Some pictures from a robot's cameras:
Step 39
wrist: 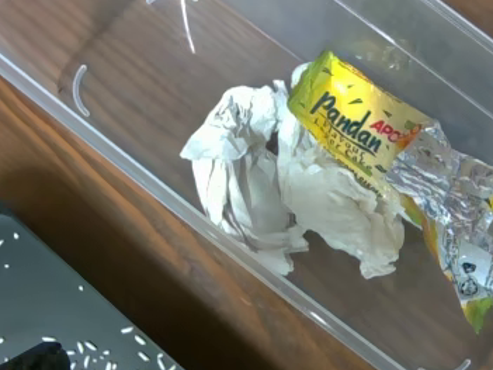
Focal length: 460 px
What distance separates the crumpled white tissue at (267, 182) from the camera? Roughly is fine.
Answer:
24 centimetres
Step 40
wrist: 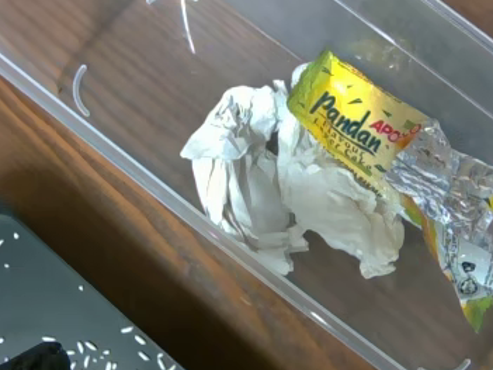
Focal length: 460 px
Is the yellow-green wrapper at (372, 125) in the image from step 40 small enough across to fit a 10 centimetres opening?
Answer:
Yes
